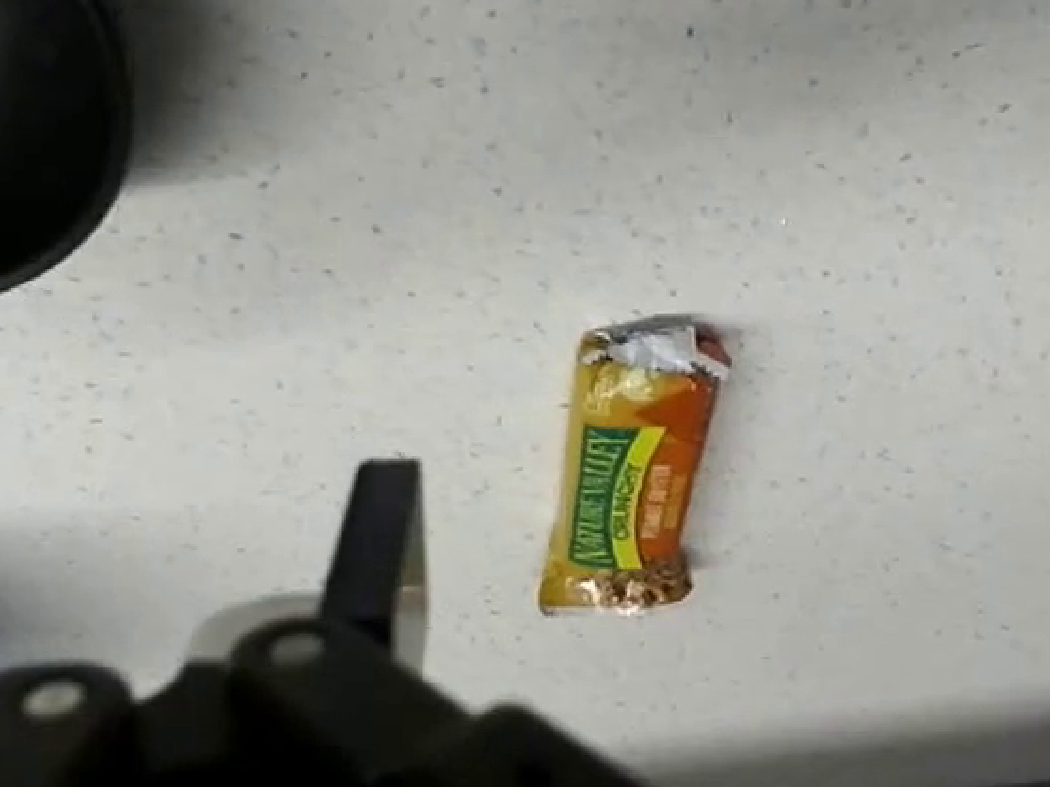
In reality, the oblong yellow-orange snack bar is 4 cm wide.
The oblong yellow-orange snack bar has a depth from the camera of 40 cm.
